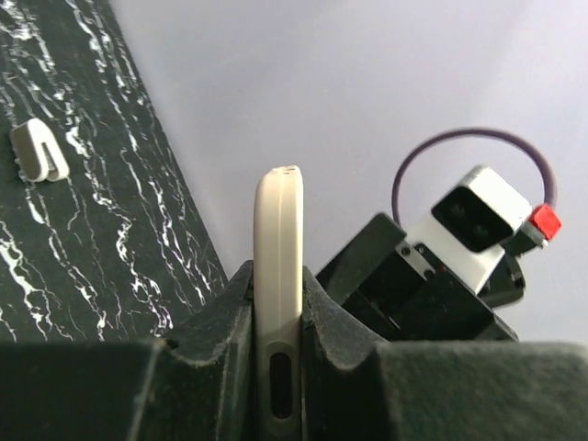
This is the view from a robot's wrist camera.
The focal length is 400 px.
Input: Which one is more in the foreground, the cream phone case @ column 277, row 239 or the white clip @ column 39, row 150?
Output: cream phone case
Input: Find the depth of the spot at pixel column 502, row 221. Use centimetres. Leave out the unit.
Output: 22.9
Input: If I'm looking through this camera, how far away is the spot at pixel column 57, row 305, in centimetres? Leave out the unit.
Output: 39.8
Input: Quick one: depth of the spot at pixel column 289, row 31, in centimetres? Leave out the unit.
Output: 68.1
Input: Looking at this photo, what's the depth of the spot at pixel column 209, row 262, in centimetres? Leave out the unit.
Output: 73.0
